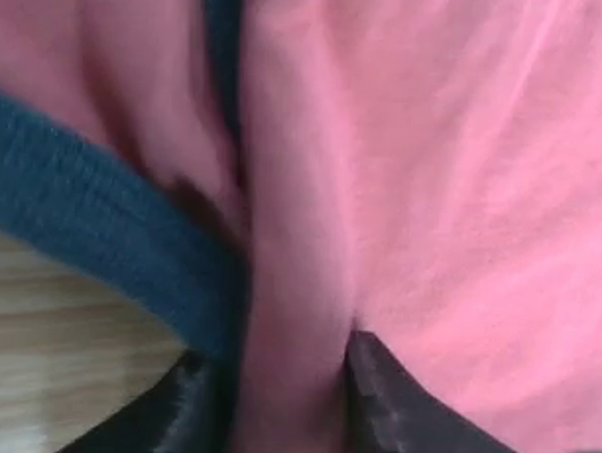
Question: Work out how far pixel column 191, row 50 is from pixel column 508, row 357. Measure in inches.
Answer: 4.4 inches.

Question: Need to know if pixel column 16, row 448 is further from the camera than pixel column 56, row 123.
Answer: Yep.

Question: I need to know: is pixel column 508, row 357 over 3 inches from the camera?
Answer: Yep.

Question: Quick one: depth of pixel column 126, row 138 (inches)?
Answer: 4.5 inches.

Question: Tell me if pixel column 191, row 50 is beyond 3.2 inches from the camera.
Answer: Yep.

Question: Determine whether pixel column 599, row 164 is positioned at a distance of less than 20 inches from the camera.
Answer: Yep.

